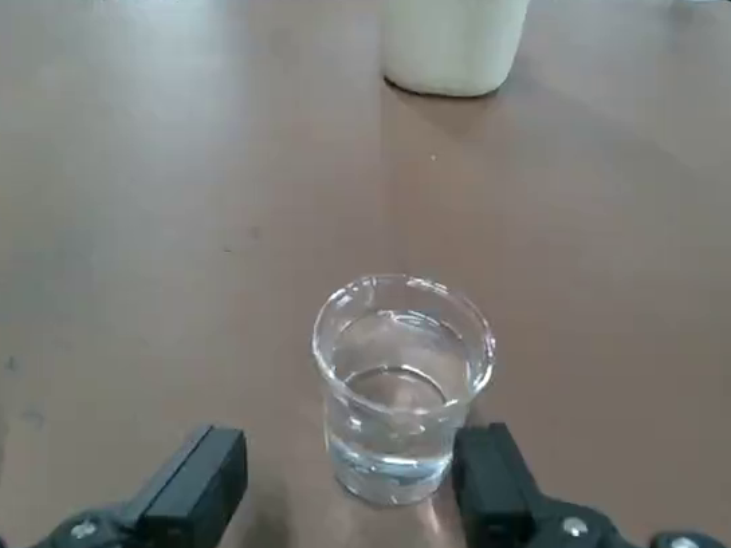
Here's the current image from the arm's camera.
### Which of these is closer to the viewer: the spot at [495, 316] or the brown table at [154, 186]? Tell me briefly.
The spot at [495, 316].

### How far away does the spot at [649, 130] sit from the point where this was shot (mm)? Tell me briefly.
Depth: 438 millimeters.

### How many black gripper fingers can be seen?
There are two black gripper fingers.

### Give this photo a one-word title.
Glass

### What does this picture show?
A small clear cup of clear liquid stands on a brown surface between two black gripper fingers, with the lower part of a pale container behind it.

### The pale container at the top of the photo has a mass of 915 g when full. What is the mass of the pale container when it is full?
915 g

